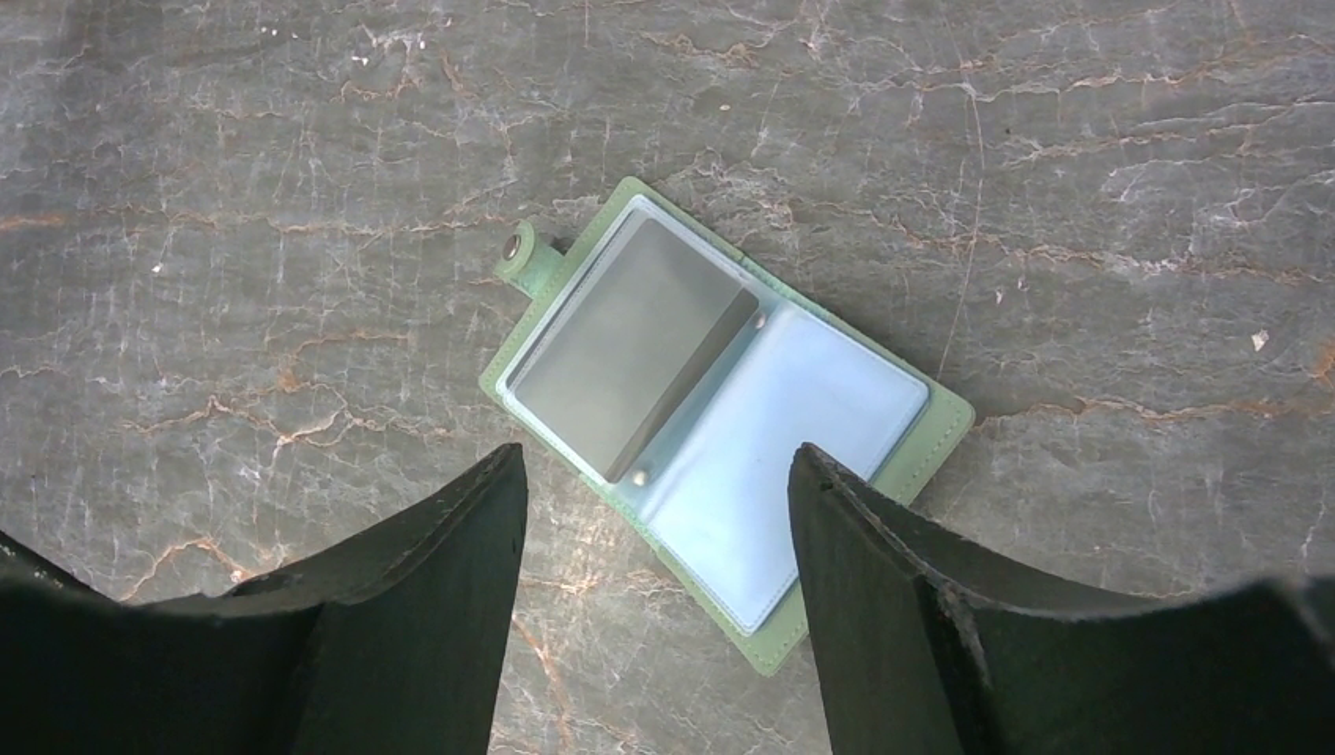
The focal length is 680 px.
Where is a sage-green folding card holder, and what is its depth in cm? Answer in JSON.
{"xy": [729, 313], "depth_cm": 24.1}
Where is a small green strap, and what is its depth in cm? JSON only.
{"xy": [531, 263], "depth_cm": 26.7}
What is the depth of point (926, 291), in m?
0.231
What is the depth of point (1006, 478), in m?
0.219
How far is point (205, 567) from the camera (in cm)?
31.6
